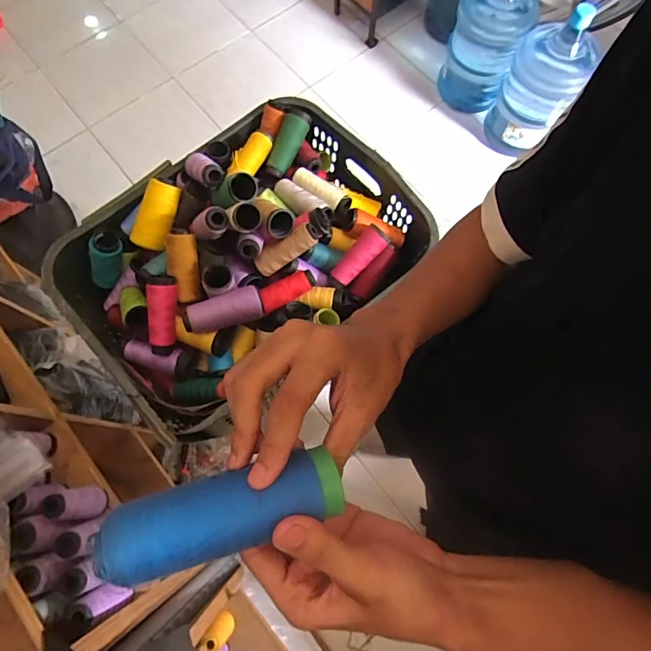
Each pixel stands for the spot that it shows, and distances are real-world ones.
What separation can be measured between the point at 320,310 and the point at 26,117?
168.1 cm

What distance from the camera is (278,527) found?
0.692 feet

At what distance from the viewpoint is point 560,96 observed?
4.511ft

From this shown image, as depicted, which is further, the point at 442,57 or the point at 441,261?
the point at 442,57

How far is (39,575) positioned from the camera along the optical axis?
58.5 cm

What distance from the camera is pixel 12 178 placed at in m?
1.154

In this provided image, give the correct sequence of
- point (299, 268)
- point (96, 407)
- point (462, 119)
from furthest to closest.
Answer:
point (462, 119), point (96, 407), point (299, 268)

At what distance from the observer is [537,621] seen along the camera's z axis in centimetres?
27.0

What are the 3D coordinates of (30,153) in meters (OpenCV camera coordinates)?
(-0.834, -0.487, 1.238)

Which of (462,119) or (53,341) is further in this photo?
(462,119)

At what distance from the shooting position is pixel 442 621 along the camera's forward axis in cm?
23.6

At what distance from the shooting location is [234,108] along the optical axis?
177.9 centimetres

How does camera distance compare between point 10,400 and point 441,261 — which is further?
point 10,400

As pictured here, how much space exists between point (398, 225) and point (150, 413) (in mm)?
516

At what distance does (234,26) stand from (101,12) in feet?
2.258

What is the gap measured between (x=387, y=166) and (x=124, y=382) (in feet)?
1.762

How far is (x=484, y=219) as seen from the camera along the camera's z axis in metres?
0.391

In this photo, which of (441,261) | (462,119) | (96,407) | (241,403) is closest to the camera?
(241,403)

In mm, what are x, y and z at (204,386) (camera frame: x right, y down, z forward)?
(-188, 95, 680)

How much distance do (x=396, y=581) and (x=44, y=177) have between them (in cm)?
152.9

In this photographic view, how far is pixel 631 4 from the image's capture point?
1.558m

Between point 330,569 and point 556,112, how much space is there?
1652mm

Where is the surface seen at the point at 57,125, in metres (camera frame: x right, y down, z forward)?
(-1.052, -0.784, 1.715)
